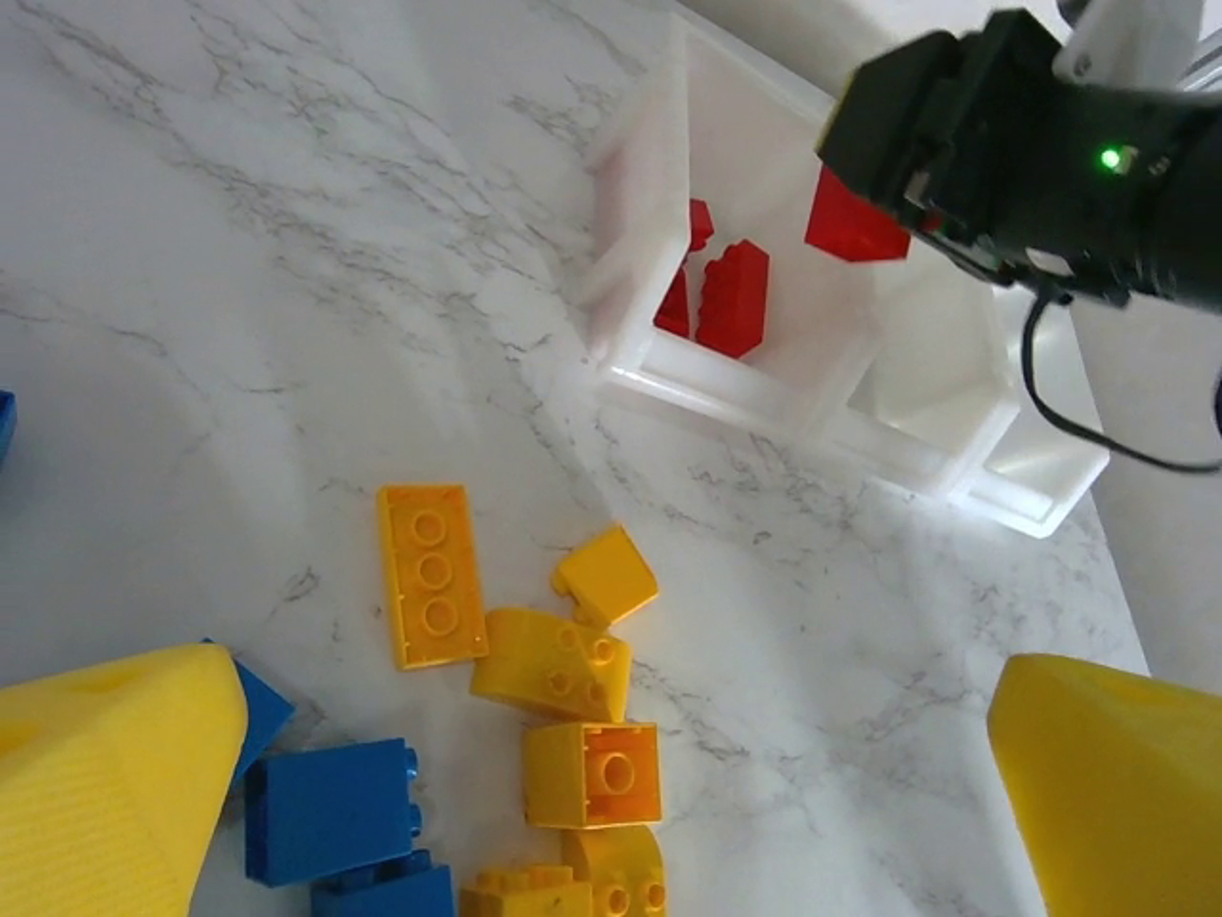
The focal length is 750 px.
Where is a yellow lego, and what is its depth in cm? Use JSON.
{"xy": [434, 610], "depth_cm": 26.2}
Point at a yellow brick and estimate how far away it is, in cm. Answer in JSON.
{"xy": [554, 667], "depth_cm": 26.9}
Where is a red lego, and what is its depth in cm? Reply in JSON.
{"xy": [736, 277], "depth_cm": 39.2}
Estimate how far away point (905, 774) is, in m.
0.384
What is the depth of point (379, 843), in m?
0.206
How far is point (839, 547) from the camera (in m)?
0.416
